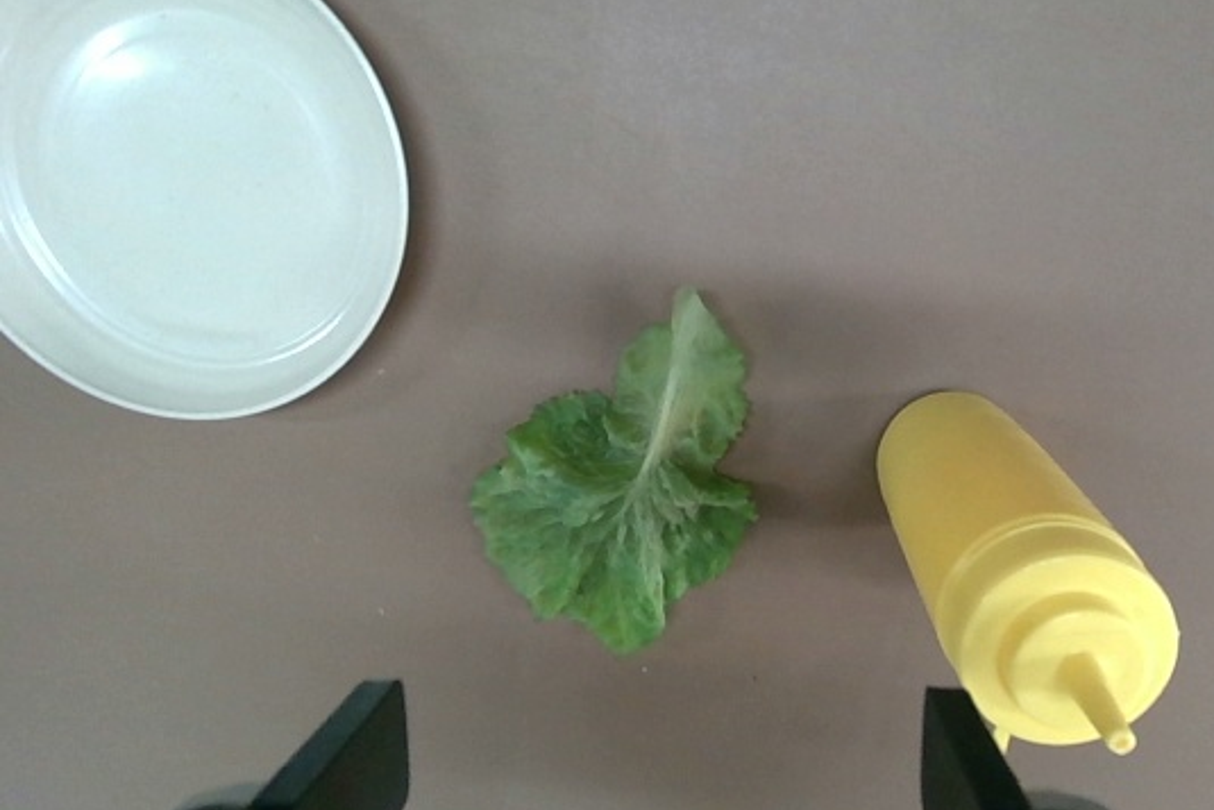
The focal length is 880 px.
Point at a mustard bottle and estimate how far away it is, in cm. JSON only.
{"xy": [1051, 618], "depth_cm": 23.4}
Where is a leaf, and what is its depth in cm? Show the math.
Location: (607, 511)
Edge pixels: (515, 589), (745, 400)
Span in the image = √((745 - 515)² + (589 - 400)²) = 298 px
Real span ≈ 14.0 cm
Depth = focal length · real span / span in the image = 880 · 14.0 / 298 = 41.3 cm
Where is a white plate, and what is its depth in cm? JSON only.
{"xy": [205, 187], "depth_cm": 36.9}
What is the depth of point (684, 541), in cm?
41.1
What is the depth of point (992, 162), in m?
0.365
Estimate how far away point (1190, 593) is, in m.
0.419
